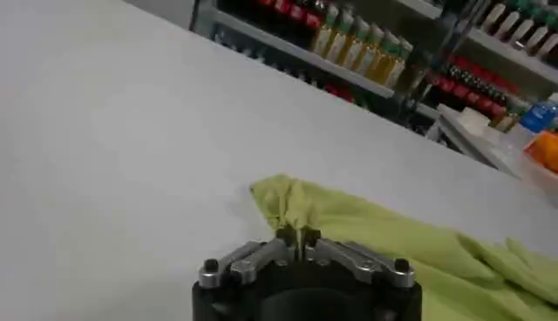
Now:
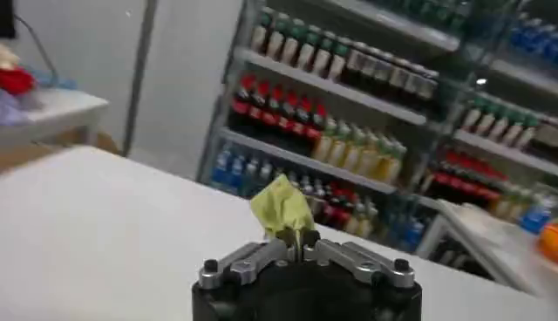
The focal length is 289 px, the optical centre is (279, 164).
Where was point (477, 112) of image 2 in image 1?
[502, 7]
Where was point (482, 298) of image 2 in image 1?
[466, 169]
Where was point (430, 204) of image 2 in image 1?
[429, 113]
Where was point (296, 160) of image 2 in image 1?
[292, 52]
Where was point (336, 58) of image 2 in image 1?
out of view
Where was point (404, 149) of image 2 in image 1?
[411, 48]
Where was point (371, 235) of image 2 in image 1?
hidden
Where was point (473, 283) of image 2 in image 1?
[460, 158]
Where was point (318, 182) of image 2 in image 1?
[314, 83]
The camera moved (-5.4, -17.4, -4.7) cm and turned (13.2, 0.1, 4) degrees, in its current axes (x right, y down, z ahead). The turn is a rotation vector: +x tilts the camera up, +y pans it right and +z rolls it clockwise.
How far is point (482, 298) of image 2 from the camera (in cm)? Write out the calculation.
Match in image 1: (466, 169)
Lens distortion: small
Corrected for the turn = (466, 169) rotated by (-13.2, -0.1, -4) degrees = (472, 223)
Shift in y = 223 - 298 = -75 px
Pixels from centre = 223 - 164 = 59 px
Depth = (focal length * move down - pixels from centre * move ahead) / shift = (289 * (-17.4) - 59 * (-4.7)) / (-75) = (-5028.6 - (-277.3)) / (-75) = -4751.3 / (-75) = 63.4 cm
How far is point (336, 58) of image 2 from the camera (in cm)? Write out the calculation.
Match in image 1: out of view, so can't triangulate
Estimated depth ~ 126.9 cm
